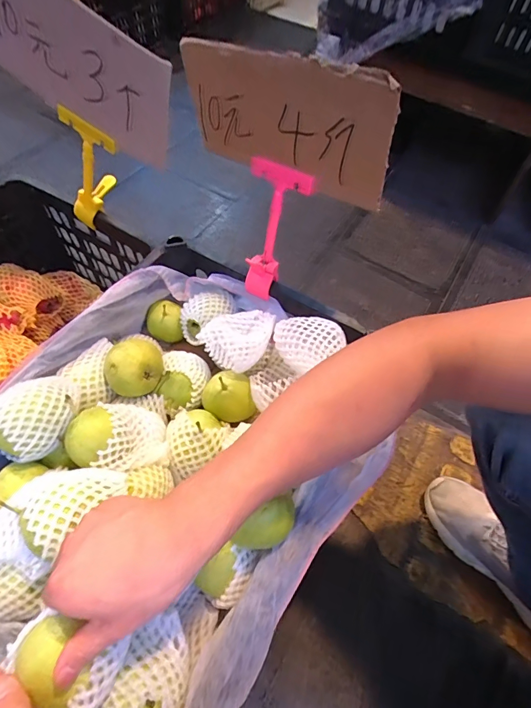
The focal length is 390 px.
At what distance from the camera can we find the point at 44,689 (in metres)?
0.270

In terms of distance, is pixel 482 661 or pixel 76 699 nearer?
pixel 76 699

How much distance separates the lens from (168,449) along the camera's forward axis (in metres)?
0.440

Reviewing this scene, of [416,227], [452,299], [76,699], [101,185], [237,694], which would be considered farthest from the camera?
[416,227]

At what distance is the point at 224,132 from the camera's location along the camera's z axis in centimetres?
47.4

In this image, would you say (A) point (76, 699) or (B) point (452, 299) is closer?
(A) point (76, 699)

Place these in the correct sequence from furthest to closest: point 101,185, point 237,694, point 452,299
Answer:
point 452,299 > point 101,185 > point 237,694

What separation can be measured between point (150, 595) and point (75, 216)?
0.604 metres

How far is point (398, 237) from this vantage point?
1.041 meters

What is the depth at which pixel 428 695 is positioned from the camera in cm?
54.4

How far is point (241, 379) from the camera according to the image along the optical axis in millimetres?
497

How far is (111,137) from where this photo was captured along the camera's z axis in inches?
20.10

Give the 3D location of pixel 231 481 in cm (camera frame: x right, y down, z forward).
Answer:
(-2.4, 9.1, 27.7)

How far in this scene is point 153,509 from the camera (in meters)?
0.282

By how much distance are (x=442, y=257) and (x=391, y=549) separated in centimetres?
71.1

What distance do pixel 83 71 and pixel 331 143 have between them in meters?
0.304

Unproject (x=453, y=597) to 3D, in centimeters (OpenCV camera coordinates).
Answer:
(28.8, 37.4, 59.6)

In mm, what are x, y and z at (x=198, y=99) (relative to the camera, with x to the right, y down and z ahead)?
(-79, -302, 460)

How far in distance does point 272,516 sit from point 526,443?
0.219 m

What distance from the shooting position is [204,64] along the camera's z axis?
422mm

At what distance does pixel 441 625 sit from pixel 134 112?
0.820 m

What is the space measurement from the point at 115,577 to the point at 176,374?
0.863 ft

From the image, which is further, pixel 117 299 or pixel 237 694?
pixel 117 299
